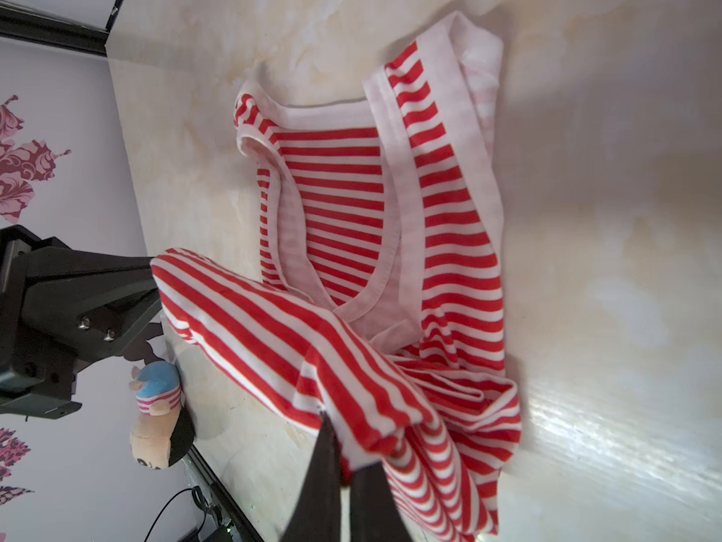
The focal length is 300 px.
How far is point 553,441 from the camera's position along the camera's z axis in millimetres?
142

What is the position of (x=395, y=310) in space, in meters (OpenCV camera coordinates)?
(0.019, 0.020, 0.171)

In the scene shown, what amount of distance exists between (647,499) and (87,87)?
2.671 feet

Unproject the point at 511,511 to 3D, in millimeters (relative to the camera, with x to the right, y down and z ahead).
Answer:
(76, 114, 163)

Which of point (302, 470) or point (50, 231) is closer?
point (302, 470)

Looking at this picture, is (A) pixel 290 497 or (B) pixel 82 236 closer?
(A) pixel 290 497

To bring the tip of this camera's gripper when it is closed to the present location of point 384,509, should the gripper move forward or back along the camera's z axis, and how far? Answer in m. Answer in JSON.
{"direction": "back", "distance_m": 0.034}

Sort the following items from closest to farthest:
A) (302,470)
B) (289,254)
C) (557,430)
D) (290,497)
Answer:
(557,430) → (289,254) → (302,470) → (290,497)

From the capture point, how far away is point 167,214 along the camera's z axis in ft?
1.416

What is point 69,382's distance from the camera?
0.620 feet

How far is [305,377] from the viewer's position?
0.104m

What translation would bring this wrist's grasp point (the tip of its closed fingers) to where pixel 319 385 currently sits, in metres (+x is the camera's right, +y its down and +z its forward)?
(-0.007, -0.013, 0.001)

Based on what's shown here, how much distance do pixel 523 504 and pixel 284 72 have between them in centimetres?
27.5

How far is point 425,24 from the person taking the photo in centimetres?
13.6

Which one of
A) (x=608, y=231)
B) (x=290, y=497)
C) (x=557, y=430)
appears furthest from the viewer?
(x=290, y=497)

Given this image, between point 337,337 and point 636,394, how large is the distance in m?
0.111

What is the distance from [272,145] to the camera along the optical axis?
0.212 meters

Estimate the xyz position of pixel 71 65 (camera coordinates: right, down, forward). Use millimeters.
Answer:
(-508, -337, 491)

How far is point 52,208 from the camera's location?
1.633 ft

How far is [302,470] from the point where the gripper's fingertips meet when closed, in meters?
0.261

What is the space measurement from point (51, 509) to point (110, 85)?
742mm

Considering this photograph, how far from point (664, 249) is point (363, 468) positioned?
4.51 inches

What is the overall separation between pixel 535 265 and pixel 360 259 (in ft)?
0.301

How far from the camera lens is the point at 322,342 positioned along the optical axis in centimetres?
11.0

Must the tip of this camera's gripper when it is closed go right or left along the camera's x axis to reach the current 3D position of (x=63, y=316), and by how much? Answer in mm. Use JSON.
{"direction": "left", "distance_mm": 170}

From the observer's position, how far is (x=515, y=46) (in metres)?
0.117
